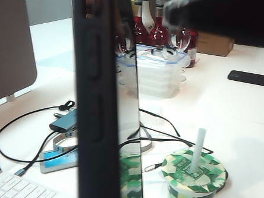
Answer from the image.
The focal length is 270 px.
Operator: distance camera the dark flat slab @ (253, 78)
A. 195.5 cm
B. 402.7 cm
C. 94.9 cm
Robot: C
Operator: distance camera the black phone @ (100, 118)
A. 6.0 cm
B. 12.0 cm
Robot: A
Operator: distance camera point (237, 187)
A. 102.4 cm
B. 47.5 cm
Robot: B
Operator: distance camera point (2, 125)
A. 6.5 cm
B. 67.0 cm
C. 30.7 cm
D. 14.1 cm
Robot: B
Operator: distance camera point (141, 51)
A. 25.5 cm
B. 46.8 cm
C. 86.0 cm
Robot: C
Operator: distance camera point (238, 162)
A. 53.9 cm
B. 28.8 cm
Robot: A
